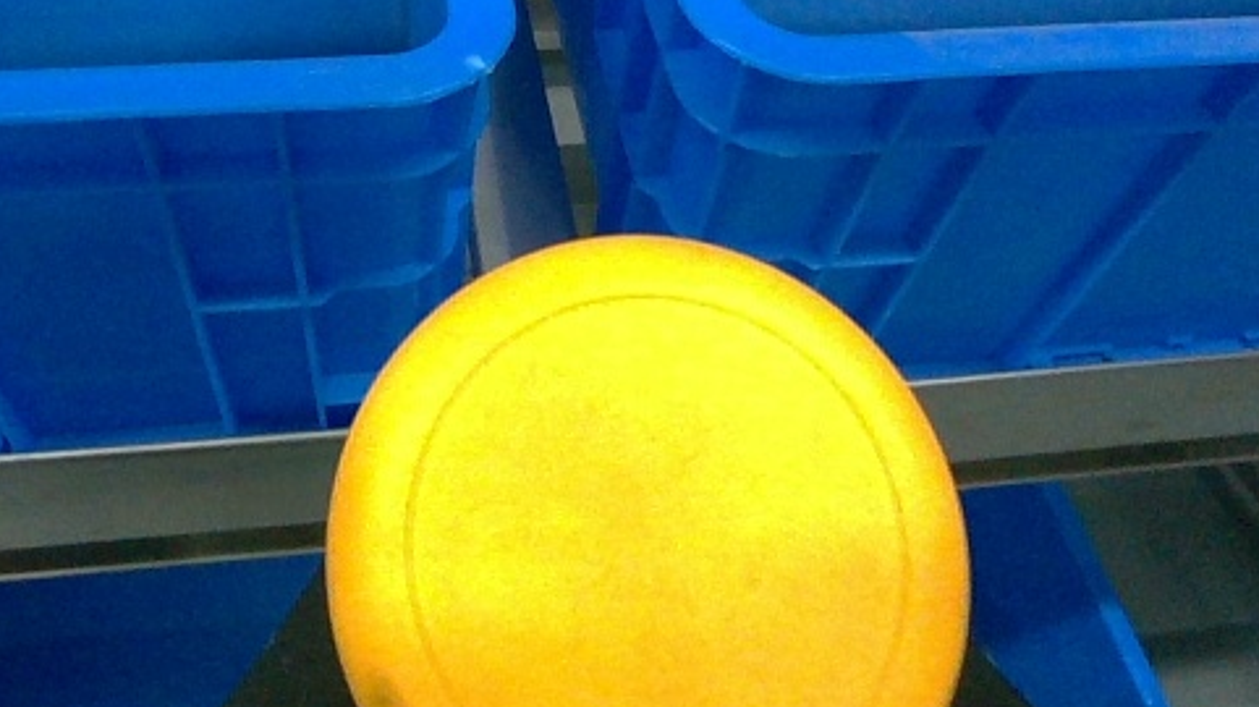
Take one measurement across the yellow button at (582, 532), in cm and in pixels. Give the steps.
Physical size ≈ 4.1 cm
Edges: (328, 532), (964, 532)
Apparent size = 964 − 328 = 636 px
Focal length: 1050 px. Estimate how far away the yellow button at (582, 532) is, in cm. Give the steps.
Distance from the camera = focal length × physical size / apparent size = 1050 × 4.1 / 636 = 6.8 cm
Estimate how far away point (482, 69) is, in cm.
21.8
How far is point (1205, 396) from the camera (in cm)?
36.3
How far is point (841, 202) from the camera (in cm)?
26.7
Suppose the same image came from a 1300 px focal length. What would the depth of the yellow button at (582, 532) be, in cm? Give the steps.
Distance from the camera = focal length × physical size / apparent size = 1300 × 4.1 / 636 = 8.4 cm
